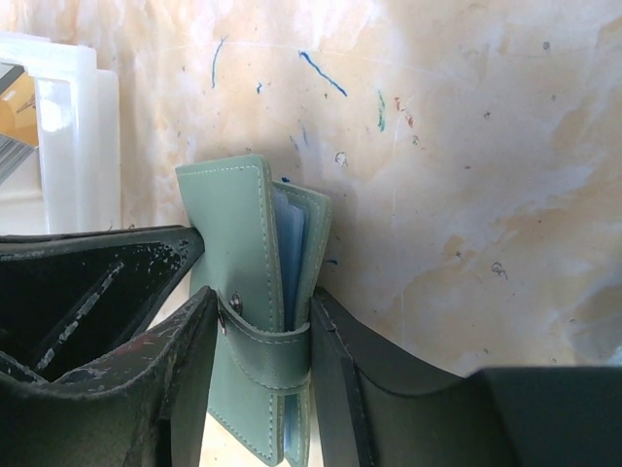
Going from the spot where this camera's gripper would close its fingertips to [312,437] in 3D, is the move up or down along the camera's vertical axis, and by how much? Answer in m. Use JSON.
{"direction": "down", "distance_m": 0.058}

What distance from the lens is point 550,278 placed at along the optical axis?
0.105 m

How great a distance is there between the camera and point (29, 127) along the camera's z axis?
220 mm

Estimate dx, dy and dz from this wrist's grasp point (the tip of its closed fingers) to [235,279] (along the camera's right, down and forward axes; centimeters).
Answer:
(-1.1, -0.5, 0.3)

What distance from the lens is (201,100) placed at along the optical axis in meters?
0.177

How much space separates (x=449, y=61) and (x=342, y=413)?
0.089 meters

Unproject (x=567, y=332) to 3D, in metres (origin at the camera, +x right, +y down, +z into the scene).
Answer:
(0.061, 0.023, 0.104)

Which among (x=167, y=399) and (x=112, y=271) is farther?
(x=112, y=271)

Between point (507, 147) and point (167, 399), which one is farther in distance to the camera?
point (507, 147)

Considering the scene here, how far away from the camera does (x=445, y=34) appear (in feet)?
0.361

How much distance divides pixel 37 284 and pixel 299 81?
0.116 meters

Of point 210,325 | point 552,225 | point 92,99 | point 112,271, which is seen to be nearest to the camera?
point 552,225

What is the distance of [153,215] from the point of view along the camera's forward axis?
0.723 ft

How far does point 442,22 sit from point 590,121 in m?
0.043

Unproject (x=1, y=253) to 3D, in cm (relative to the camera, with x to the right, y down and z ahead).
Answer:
(-10.3, 0.7, 13.0)

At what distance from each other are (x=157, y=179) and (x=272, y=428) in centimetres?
13.4

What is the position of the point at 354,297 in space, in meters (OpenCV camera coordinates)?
(0.014, 0.021, 0.143)

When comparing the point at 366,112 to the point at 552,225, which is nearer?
the point at 552,225

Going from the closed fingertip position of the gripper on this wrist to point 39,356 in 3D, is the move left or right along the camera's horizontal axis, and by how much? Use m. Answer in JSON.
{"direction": "left", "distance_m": 0.077}

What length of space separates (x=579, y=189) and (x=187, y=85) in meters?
0.153

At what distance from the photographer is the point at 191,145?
18.7 cm

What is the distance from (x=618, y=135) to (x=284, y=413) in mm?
119

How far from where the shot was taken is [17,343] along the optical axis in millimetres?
137

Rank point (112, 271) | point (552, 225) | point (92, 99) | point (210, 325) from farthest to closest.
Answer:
point (92, 99), point (112, 271), point (210, 325), point (552, 225)

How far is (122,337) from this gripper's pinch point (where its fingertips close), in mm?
61

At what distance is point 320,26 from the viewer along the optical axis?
133 millimetres

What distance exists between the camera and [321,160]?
14.2 cm
